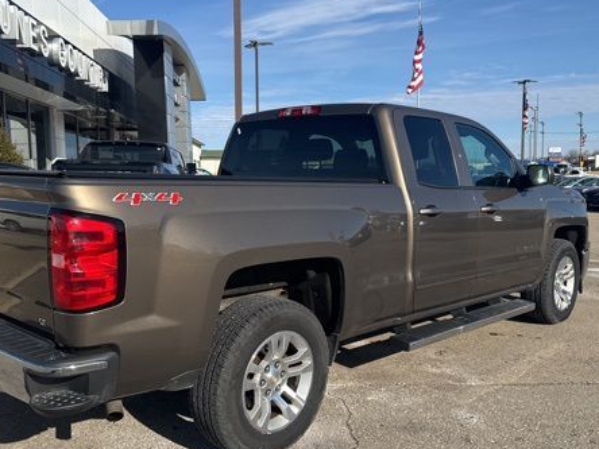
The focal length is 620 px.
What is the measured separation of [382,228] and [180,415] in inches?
68.3

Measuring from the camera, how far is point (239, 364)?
312 cm

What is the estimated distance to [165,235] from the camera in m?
2.78

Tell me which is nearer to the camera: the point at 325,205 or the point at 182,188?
the point at 182,188

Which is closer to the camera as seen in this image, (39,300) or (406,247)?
(39,300)

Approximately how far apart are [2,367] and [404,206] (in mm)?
2560

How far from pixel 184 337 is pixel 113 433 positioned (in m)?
1.14

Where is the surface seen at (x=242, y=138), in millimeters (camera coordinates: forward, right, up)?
(5177, -475, 713)

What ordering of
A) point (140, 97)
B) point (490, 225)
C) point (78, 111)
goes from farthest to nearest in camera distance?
1. point (140, 97)
2. point (78, 111)
3. point (490, 225)

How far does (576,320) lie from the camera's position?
6539mm

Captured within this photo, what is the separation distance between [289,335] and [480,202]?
221cm

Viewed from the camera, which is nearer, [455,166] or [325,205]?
[325,205]

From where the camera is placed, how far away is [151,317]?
278 centimetres

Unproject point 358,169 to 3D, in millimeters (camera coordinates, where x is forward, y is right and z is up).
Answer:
(4371, 407, 384)

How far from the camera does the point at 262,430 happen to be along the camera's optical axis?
129 inches

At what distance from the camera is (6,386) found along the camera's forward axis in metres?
2.67

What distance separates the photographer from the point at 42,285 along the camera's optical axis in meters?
2.72

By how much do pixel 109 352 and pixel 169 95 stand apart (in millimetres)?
24168

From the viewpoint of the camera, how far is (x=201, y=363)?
3.04 meters

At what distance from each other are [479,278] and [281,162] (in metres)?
1.81

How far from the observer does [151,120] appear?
24.4 m

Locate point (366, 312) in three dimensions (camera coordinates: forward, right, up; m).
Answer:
(3.94, 0.42, -0.55)

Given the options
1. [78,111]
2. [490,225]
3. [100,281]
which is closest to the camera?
[100,281]
